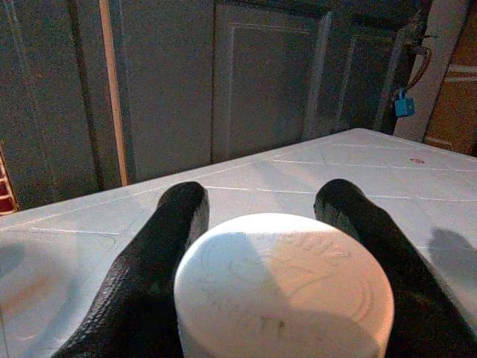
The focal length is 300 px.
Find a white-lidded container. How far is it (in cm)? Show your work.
Pixel: (283, 287)
Opposite edges: (174, 285), (390, 285)
Size in the image = 390 - 174 = 216 px
Real size: about 4.1 cm
Distance = focal length * real size / size in the image = 300 * 4.1 / 216 = 5.7 cm
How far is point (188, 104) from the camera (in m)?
0.410
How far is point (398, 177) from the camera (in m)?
0.469
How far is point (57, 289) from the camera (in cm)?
22.3
